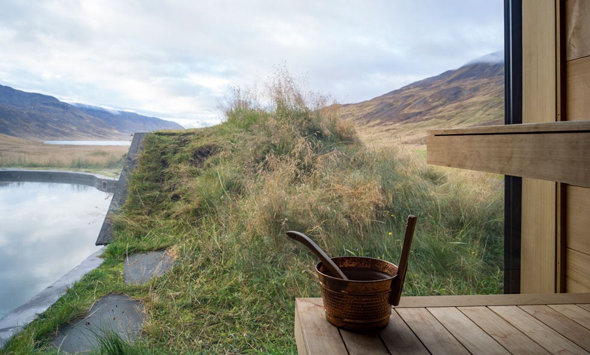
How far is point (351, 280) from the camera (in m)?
0.82
